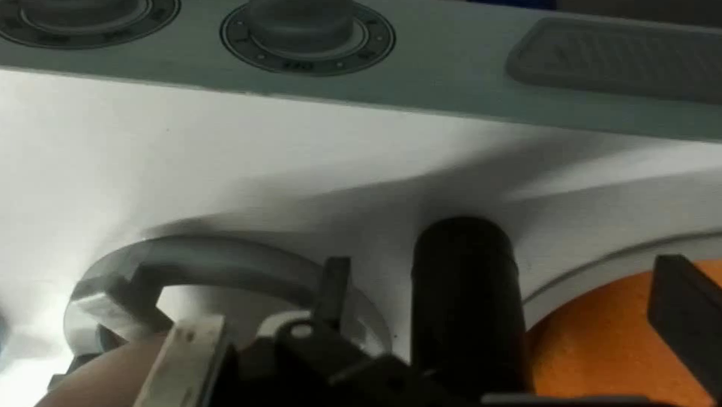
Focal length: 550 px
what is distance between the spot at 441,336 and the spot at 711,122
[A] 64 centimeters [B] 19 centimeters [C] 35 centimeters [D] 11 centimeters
D
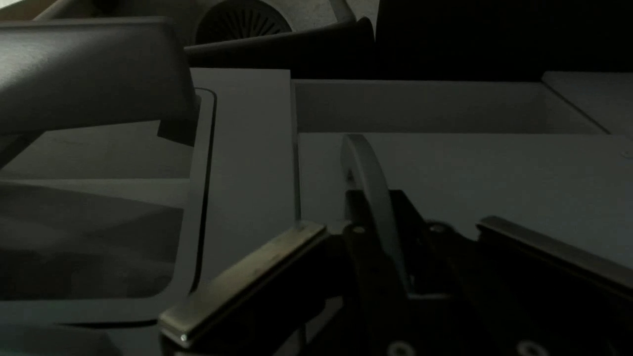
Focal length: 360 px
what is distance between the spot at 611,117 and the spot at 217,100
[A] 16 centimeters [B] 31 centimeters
B
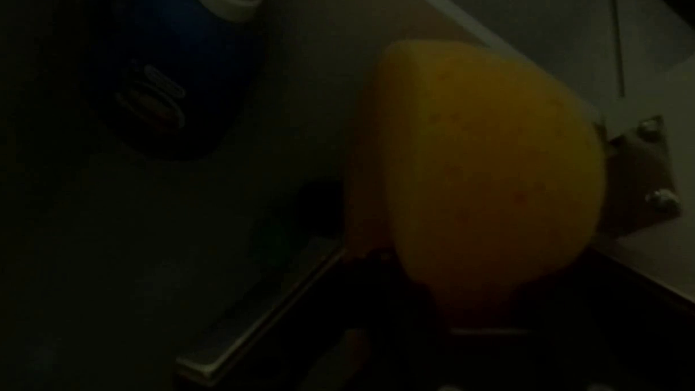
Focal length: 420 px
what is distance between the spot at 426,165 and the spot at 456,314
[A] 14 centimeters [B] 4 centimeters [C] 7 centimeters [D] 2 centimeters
B
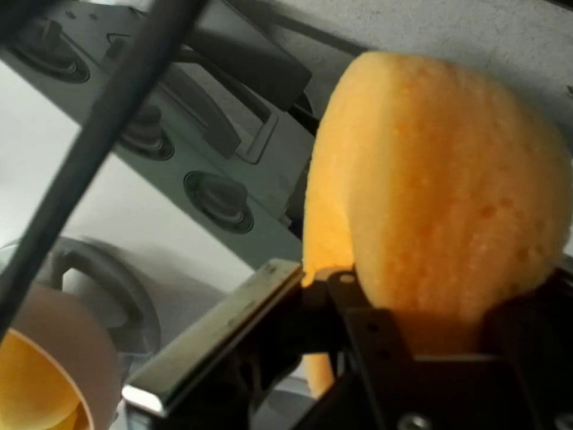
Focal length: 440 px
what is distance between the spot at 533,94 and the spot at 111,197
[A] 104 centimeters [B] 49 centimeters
A
